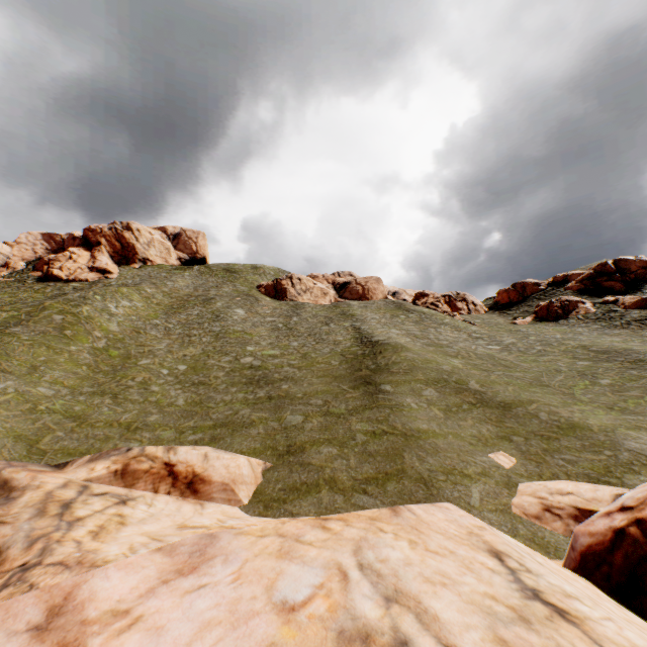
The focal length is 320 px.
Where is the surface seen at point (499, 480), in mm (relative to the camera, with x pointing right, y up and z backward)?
(6748, -6013, -12375)

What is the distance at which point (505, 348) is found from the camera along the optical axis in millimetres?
32781

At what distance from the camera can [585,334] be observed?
3556cm

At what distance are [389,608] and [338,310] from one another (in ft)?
155

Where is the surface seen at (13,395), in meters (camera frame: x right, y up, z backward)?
(-18.74, -4.37, -19.56)

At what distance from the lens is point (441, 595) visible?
296 centimetres

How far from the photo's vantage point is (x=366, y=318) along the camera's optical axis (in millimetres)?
43344

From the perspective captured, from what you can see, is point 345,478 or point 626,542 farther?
point 345,478

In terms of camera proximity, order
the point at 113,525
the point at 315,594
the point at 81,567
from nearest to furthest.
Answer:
the point at 315,594, the point at 81,567, the point at 113,525

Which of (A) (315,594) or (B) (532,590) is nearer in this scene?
(A) (315,594)

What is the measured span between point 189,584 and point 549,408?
20135 mm

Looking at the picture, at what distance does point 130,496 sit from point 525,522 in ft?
42.5

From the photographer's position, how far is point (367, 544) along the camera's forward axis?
3809mm

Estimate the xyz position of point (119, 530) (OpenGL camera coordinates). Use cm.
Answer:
(-537, -545, -853)

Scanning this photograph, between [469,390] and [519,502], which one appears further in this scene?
[469,390]

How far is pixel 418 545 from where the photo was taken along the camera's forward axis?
3.81 metres

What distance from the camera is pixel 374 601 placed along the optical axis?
288 cm

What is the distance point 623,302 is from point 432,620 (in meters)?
51.3

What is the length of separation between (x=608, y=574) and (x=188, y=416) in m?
20.3

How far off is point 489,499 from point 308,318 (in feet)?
118

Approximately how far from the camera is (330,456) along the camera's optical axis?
14.5 m

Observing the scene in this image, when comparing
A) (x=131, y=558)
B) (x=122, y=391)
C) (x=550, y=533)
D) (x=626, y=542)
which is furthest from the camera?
(x=122, y=391)

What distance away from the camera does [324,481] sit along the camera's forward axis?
42.4ft
